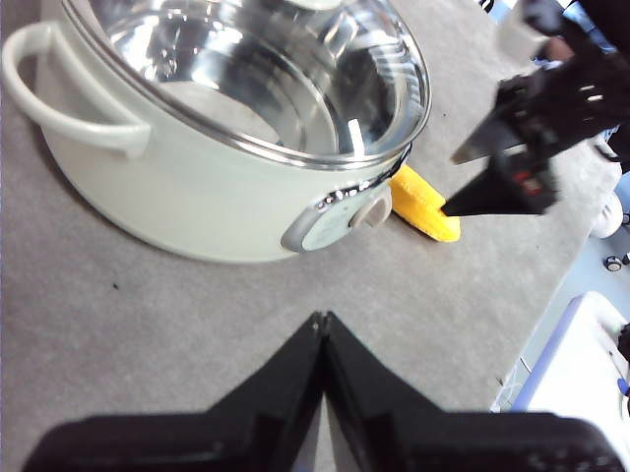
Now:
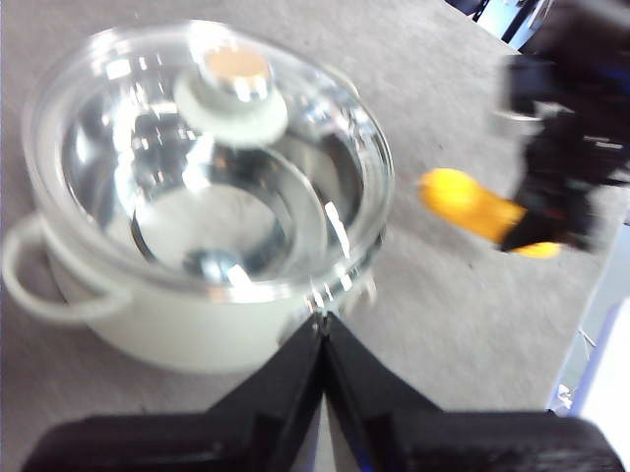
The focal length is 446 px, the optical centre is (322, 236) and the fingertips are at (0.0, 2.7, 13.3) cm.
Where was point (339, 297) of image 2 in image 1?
[359, 196]
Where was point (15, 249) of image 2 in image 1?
[21, 41]
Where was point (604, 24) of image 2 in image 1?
out of view
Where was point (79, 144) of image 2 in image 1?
out of view
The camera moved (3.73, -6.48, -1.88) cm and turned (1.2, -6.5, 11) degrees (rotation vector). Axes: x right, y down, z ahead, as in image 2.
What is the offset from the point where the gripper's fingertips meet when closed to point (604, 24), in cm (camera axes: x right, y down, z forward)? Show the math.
Same point in image 1: out of view, so can't triangulate
Estimated depth ≈ 27.0 cm
Right of the camera = (x - centre x) × depth / focal length = (604 - 322) × 27.0 / 446 = 17.1 cm
Down from the camera = (y - centre y) × depth / focal length = (24 - 236) × 27.0 / 446 = -12.8 cm
From the fingertips = (right, down, depth) - fingertips = (17.1, -12.8, 27.0) - (0.0, 2.7, 13.3) = (17.1, -15.5, 13.7) cm
Between the fingers? no
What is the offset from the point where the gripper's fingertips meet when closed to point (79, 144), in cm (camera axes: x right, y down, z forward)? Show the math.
Same point in image 1: out of view, so can't triangulate
Estimated depth ≈ 30.3 cm
Right of the camera = (x - centre x) × depth / focal length = (79 - 322) × 30.3 / 446 = -16.5 cm
Down from the camera = (y - centre y) × depth / focal length = (144 - 236) × 30.3 / 446 = -6.3 cm
From the fingertips = (right, down, depth) - fingertips = (-16.5, -6.3, 30.3) - (0.0, 2.7, 13.3) = (-16.5, -9.0, 17.0) cm
Between the fingers? no
